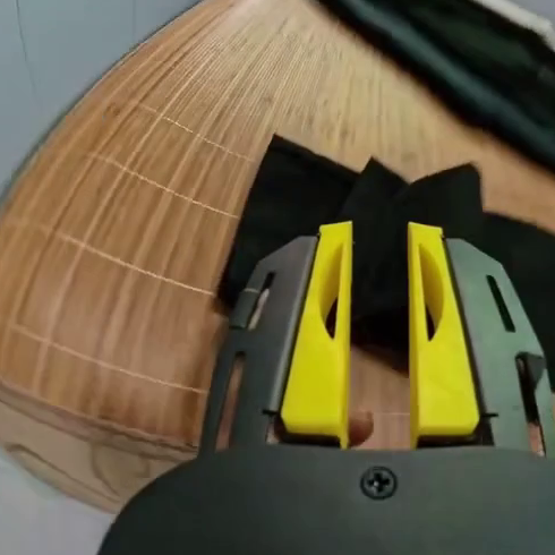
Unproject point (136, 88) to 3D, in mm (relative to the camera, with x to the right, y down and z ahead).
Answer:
(-201, -231, 365)

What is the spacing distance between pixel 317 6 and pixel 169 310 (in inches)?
34.97

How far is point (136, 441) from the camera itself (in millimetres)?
248

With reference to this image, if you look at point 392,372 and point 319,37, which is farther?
point 319,37

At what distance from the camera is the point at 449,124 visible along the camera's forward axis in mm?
571

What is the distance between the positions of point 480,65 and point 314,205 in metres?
0.760

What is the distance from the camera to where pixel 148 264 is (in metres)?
0.306

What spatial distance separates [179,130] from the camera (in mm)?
369

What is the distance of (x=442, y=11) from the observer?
2.271 feet

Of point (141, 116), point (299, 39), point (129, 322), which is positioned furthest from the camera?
point (299, 39)

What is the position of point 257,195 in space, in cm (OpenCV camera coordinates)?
(-2.5, -9.2, 36.0)

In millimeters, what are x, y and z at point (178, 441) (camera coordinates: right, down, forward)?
(-90, 136, 255)

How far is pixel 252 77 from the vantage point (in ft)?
1.519

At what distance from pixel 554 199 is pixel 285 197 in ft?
2.134

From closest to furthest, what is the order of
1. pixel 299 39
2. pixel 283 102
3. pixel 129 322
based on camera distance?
pixel 129 322, pixel 283 102, pixel 299 39

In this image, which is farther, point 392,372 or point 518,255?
point 518,255

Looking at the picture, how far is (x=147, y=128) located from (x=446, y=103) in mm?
644

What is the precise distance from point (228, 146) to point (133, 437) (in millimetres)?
335

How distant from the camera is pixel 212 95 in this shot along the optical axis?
41.2 centimetres

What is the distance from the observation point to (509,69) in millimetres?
622

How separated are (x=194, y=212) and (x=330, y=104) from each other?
32.9 cm

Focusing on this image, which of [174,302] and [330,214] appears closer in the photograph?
[174,302]

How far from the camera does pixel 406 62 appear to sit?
24.84 inches
